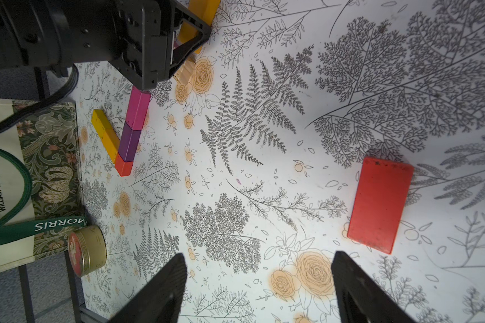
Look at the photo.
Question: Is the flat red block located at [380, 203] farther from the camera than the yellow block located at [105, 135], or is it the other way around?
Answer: The yellow block.

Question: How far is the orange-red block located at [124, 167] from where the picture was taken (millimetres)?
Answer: ~332 millimetres.

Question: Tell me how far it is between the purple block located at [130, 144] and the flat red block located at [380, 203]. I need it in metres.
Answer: ~0.355 metres.

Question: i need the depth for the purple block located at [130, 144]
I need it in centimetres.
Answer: ~31.7 centimetres.

